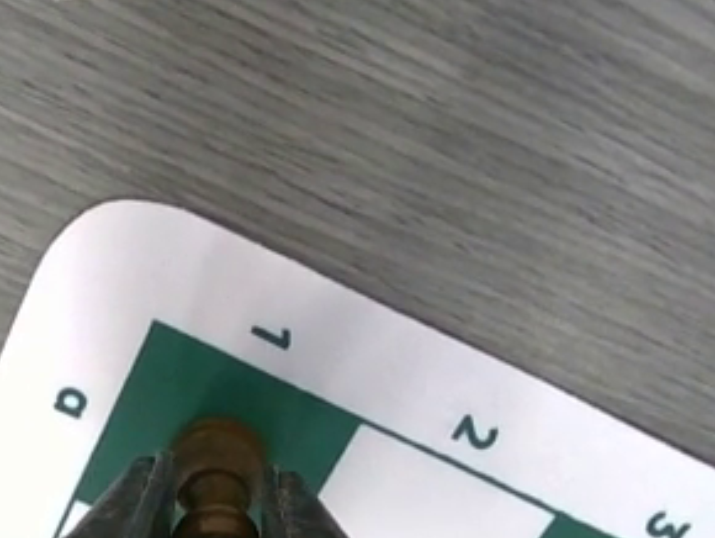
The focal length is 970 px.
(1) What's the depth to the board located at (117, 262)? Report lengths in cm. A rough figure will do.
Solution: 15
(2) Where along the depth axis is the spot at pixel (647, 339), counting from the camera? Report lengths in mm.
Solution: 155
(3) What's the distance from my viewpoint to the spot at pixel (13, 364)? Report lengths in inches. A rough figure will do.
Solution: 6
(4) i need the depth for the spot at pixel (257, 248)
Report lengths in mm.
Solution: 146
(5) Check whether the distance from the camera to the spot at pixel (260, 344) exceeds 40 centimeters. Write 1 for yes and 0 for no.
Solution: 0
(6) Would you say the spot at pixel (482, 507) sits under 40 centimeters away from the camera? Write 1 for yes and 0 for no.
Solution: 1
